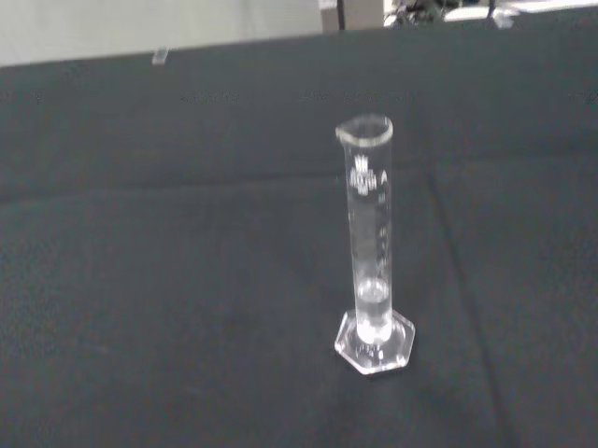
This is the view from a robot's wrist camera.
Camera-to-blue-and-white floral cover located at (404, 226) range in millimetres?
No blue-and-white floral cover in view.
How far is point (58, 301) from where the picture was taken in millimetres?
508 mm.
Can you tell how far point (111, 257) is from the camera in millimetres?
542 mm.
